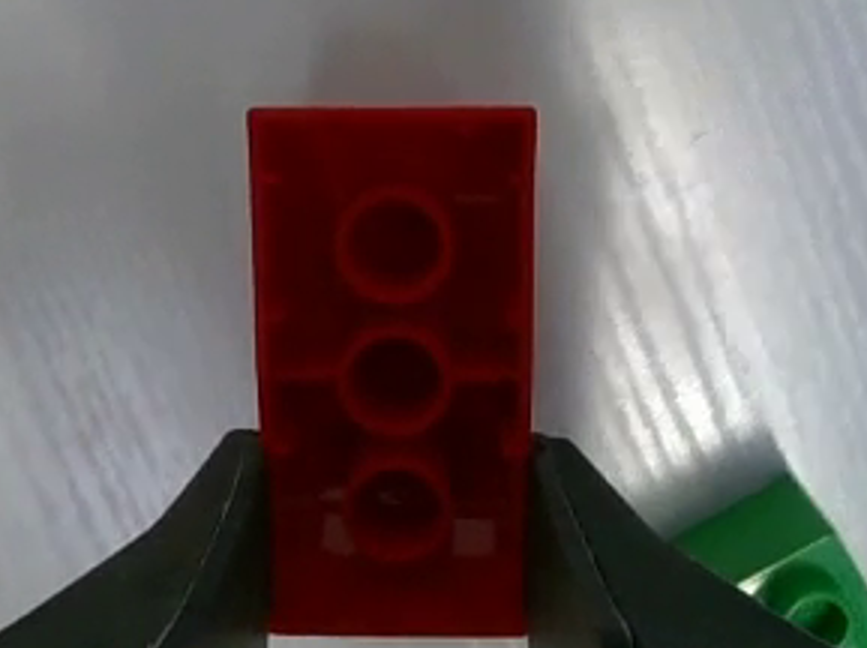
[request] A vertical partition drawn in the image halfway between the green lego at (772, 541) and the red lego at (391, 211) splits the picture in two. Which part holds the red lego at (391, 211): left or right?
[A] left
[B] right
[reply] [A]
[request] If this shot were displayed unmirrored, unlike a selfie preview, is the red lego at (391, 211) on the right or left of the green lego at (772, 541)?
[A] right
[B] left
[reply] [B]
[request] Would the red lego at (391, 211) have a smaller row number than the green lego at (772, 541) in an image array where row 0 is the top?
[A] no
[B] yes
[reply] [B]
